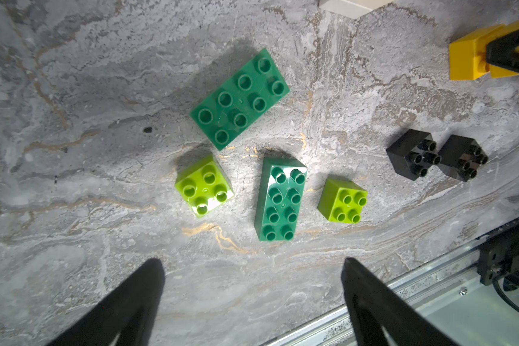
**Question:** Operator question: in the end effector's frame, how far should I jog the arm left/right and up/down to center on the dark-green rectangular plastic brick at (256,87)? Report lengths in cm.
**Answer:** right: 0.2 cm / up: 6.8 cm

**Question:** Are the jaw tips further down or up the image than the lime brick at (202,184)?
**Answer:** down

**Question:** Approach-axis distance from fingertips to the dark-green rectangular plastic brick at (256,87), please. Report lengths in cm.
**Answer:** 7.2 cm

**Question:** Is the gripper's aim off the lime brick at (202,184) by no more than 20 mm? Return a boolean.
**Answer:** false

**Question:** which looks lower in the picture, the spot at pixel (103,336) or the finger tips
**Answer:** the spot at pixel (103,336)

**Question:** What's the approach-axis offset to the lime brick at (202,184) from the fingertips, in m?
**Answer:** 0.055 m

